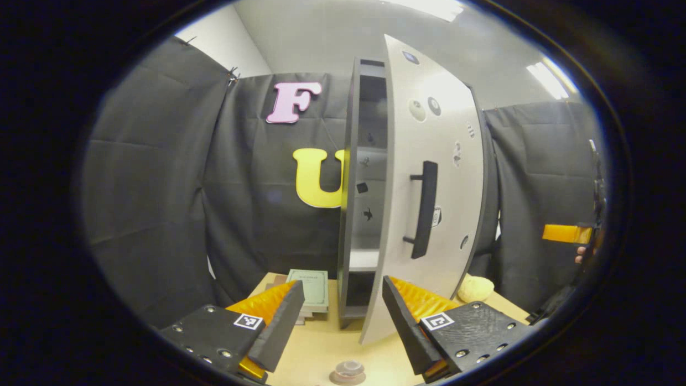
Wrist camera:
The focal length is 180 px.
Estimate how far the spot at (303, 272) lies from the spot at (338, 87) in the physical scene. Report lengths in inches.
Straight-line distance, the spot at (338, 87) to the spot at (303, 272): 44.5 inches.

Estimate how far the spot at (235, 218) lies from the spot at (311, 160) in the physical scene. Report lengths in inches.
Straight-line distance, the spot at (311, 160) to the spot at (235, 218): 21.1 inches.

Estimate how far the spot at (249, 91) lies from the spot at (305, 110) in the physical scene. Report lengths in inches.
Straight-line distance, the spot at (305, 110) to the spot at (249, 91): 16.9 inches.

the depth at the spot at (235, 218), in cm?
From the viewpoint of this photo, the spot at (235, 218) is 81.0 centimetres away.

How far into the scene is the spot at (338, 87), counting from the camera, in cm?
The distance between the lens and the spot at (338, 87) is 86.2 centimetres.

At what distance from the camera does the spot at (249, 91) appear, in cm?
In this image, the depth of the spot at (249, 91) is roughly 81.1 centimetres.

